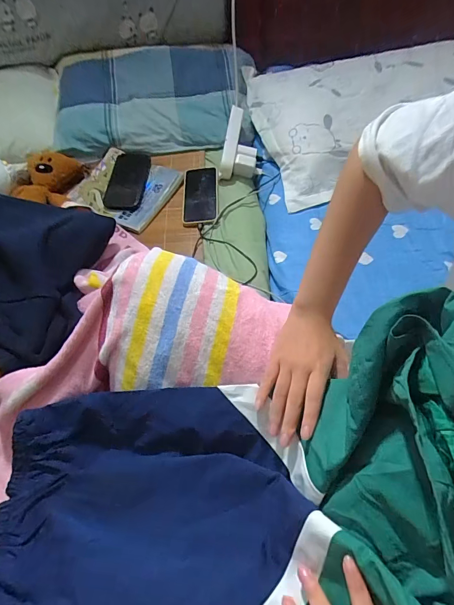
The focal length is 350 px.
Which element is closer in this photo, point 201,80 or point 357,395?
point 357,395

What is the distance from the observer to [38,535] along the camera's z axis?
1.173ft

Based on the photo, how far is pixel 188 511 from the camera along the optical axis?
36.0 cm

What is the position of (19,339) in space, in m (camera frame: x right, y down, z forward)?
(-0.335, 0.059, 0.565)

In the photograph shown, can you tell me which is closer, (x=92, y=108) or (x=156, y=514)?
(x=156, y=514)

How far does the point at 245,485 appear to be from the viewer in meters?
0.376

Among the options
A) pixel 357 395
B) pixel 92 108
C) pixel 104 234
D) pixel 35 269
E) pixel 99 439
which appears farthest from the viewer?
pixel 92 108

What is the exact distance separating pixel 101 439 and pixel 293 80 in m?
0.876

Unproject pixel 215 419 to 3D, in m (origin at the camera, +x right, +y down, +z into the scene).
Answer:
(-0.013, 0.135, 0.403)

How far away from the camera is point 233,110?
818 millimetres

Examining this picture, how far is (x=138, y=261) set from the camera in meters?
0.458

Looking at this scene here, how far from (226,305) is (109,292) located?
15.1 cm

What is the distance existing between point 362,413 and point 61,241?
58.6 centimetres

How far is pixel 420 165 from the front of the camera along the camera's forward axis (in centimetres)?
30.9

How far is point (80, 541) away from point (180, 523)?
0.325 feet

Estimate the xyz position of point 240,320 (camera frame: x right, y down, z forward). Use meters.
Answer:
(0.017, 0.023, 0.447)

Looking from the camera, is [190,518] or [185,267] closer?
[190,518]

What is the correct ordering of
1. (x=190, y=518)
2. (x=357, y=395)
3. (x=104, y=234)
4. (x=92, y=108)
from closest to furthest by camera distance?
(x=357, y=395) < (x=190, y=518) < (x=104, y=234) < (x=92, y=108)

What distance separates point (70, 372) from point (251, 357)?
0.247m

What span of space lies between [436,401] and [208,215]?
591 millimetres

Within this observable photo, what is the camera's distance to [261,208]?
78.0 cm

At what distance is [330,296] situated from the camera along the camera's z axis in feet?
1.358

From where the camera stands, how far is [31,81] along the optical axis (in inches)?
37.17
